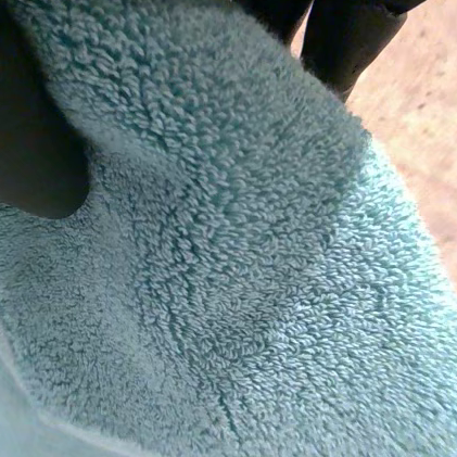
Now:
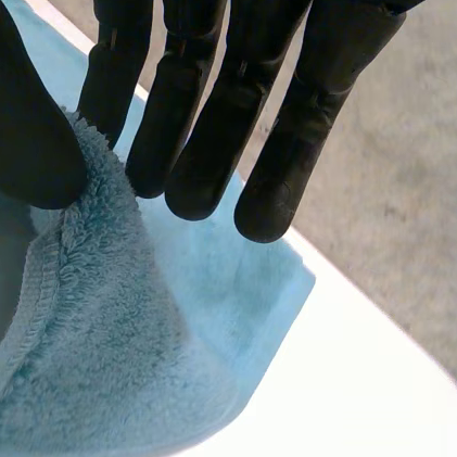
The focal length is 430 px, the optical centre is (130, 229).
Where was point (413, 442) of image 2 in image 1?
out of view
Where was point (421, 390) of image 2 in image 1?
out of view
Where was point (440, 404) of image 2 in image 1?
out of view
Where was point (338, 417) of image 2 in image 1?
out of view
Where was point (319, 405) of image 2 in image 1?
out of view
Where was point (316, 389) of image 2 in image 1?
out of view
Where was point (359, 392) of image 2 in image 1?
out of view
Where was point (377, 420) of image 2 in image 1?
out of view
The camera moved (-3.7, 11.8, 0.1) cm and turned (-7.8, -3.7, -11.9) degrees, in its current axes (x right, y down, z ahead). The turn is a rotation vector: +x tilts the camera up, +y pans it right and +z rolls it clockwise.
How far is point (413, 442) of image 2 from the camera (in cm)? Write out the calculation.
Same point in image 1: out of view, so can't triangulate
Depth: about 37.3 cm
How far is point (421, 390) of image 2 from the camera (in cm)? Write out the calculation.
Same point in image 1: out of view, so can't triangulate
Depth: about 48.1 cm
